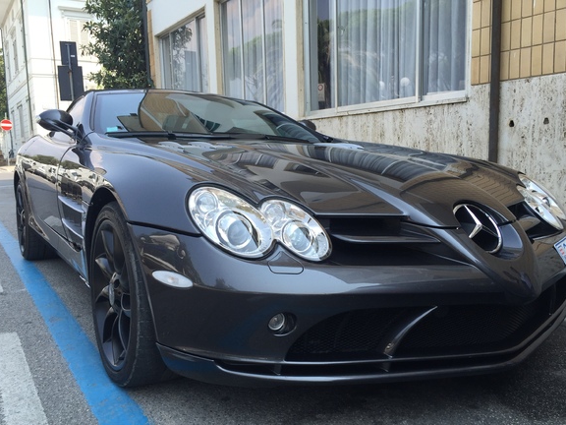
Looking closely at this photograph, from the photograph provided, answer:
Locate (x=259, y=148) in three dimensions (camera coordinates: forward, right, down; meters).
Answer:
(2.58, -0.11, -0.31)

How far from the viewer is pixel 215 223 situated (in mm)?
1742

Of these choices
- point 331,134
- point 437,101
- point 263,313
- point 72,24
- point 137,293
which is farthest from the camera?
point 72,24

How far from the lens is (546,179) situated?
5291 millimetres

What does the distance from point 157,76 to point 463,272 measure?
13417 millimetres

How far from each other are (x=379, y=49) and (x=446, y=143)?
1.95 meters

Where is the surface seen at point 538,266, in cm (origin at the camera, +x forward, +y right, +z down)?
(195, 92, 19)

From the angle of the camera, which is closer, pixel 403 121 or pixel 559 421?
pixel 559 421

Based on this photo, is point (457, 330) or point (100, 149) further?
point (100, 149)

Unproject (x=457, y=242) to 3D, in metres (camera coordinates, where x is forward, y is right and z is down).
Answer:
(1.79, 0.58, 0.10)

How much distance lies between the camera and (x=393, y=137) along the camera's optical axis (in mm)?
6932

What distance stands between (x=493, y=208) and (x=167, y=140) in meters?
1.60

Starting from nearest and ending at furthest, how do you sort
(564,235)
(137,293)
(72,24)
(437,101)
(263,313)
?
(263,313)
(137,293)
(564,235)
(437,101)
(72,24)

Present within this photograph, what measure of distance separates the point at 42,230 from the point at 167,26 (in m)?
10.5

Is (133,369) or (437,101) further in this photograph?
(437,101)

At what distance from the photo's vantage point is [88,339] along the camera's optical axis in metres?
2.75

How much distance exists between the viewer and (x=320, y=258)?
168cm

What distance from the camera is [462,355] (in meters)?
1.77

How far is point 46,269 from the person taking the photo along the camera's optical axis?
4304 mm

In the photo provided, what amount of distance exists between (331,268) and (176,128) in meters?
1.68

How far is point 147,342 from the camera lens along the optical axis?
1930mm

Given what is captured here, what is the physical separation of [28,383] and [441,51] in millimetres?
5776

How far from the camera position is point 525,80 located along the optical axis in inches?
212
